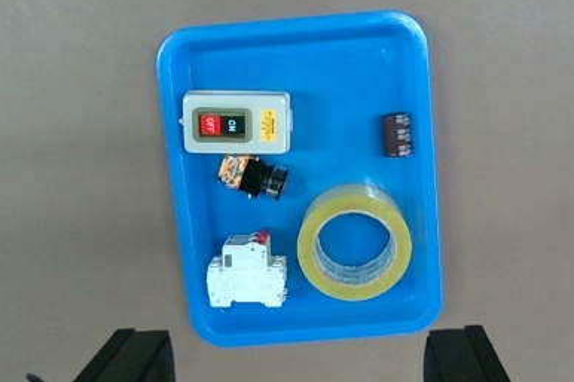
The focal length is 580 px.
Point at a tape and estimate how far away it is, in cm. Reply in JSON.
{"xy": [359, 283], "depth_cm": 58.1}
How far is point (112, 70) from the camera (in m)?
0.59
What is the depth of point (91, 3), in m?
0.58
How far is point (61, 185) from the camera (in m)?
0.61
